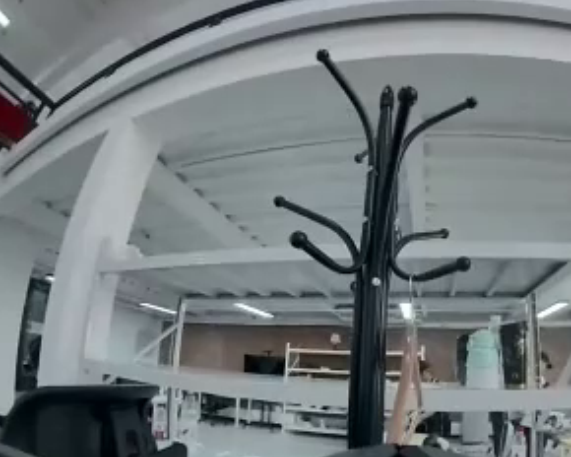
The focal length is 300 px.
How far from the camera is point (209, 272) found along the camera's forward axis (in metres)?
1.183

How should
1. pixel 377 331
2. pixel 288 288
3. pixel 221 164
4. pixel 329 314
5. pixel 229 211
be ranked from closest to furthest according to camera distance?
pixel 377 331
pixel 288 288
pixel 221 164
pixel 229 211
pixel 329 314

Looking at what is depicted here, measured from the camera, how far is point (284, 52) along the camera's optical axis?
1262 millimetres

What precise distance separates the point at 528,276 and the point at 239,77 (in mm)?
1387

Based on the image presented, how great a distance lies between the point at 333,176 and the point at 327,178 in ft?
0.184

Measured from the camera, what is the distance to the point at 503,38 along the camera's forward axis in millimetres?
862

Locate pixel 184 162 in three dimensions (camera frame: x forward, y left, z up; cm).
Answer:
(233.0, 74.1, 48.1)

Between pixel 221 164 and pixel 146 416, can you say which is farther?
pixel 221 164

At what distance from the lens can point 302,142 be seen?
6.257ft

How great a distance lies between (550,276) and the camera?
0.754 meters

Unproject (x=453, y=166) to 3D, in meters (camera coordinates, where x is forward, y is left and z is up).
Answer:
(1.709, -1.022, 0.445)

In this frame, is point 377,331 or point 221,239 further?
point 221,239

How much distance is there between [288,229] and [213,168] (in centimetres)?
99.3

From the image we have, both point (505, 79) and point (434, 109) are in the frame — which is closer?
point (505, 79)

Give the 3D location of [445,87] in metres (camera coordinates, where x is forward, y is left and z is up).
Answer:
(1.036, -0.568, 0.584)

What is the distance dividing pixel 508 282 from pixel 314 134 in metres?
1.373

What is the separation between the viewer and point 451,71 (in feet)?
3.185

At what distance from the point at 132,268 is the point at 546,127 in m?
2.076

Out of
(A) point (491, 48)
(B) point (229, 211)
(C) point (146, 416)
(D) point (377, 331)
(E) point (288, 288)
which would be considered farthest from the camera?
(B) point (229, 211)

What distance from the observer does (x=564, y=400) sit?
0.387m

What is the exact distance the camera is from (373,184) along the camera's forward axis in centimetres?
44.4

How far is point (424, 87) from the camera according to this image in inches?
42.31

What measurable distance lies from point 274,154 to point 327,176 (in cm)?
39.2
